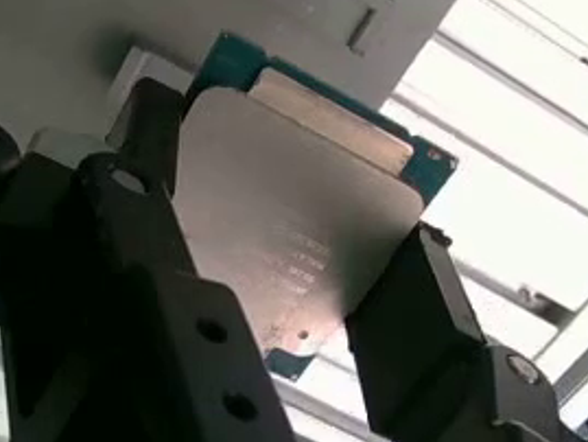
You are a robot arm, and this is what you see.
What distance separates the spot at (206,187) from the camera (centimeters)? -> 13.6
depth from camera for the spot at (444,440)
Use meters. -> 0.114
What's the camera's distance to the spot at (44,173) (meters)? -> 0.111
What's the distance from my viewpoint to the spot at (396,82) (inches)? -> 10.4
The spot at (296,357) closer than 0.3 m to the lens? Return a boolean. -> true
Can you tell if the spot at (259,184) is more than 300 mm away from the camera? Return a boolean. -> false
